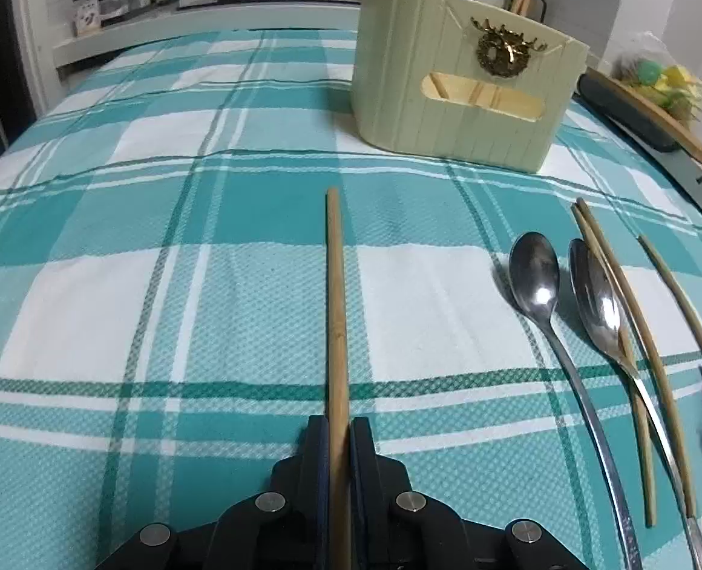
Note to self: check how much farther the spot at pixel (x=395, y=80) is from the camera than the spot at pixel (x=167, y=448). 0.112 m
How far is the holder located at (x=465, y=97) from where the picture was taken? 0.227 m
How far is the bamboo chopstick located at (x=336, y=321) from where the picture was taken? 0.151 m
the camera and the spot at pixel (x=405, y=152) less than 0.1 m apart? no
